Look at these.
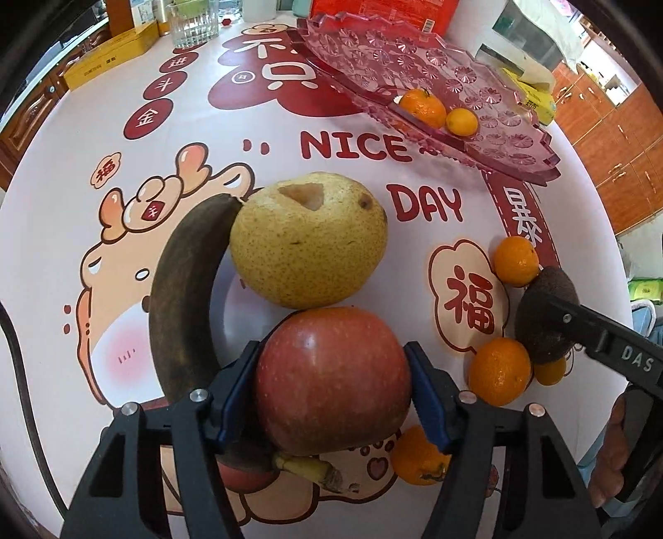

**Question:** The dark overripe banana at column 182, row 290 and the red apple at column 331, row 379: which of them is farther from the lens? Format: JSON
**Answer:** {"answer": "dark overripe banana"}

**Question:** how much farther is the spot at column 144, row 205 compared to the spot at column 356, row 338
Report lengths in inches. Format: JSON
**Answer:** {"answer_in": 2.2}

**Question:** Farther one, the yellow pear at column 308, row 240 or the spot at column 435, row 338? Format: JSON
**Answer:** {"answer": "spot at column 435, row 338"}

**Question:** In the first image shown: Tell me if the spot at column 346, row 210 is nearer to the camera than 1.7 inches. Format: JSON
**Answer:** {"answer": false}

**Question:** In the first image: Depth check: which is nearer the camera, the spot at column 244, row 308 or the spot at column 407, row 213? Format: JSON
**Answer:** {"answer": "spot at column 244, row 308"}

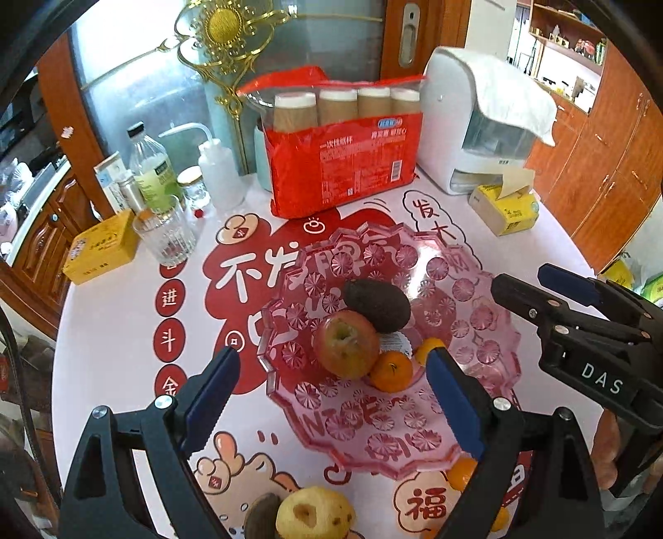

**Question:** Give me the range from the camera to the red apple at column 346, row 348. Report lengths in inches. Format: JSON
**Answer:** {"answer_in": 8.7}

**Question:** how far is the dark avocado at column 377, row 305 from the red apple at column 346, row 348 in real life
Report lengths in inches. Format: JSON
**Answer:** {"answer_in": 2.5}

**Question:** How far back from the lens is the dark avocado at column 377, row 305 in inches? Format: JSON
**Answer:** {"answer_in": 10.3}

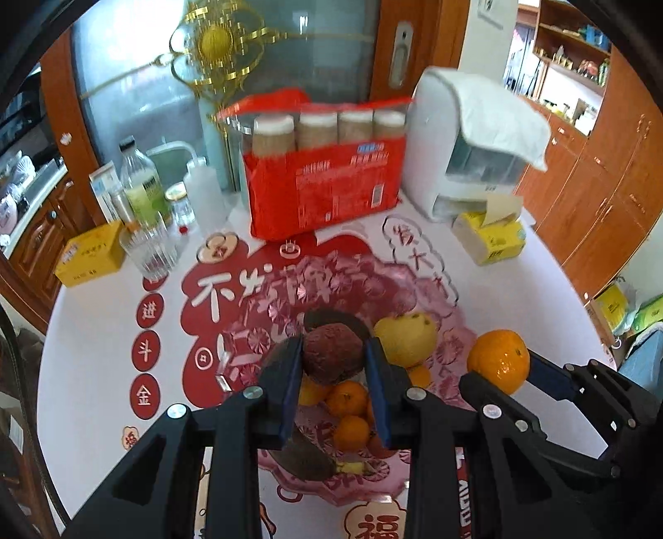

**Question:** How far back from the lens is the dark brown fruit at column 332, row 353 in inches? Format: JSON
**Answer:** {"answer_in": 4.3}

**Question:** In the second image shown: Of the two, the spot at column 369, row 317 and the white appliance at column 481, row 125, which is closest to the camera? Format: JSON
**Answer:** {"answer": "spot at column 369, row 317"}

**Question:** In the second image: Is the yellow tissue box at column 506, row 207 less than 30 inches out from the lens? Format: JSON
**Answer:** {"answer": true}

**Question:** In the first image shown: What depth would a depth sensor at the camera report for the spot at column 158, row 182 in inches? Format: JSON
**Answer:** {"answer_in": 5.8}

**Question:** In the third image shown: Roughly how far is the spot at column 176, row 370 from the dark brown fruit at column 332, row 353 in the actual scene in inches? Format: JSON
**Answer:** {"answer_in": 10.7}

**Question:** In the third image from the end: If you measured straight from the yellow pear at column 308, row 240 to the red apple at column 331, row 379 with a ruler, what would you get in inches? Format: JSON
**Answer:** {"answer_in": 1.9}

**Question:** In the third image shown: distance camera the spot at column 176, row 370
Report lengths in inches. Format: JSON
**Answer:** {"answer_in": 10.8}

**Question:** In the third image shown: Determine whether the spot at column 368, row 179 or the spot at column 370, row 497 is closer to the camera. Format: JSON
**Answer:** {"answer": "spot at column 370, row 497"}

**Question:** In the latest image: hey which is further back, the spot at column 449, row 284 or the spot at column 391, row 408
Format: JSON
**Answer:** {"answer": "spot at column 449, row 284"}

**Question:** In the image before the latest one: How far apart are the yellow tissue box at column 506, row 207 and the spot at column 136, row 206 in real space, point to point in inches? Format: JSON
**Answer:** {"answer_in": 27.3}

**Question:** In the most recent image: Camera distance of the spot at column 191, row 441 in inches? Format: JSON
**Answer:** {"answer_in": 2.3}

